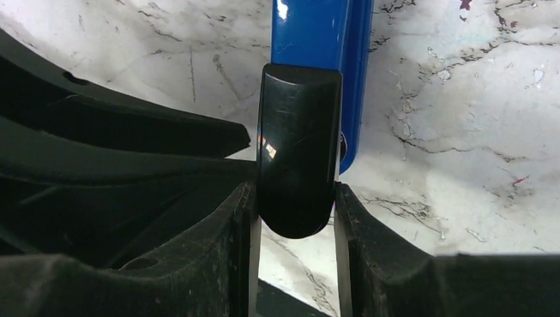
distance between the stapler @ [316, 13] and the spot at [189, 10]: 0.101 metres
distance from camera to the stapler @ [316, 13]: 0.110 metres
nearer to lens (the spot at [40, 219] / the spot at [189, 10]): the spot at [40, 219]
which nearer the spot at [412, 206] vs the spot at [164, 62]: the spot at [412, 206]
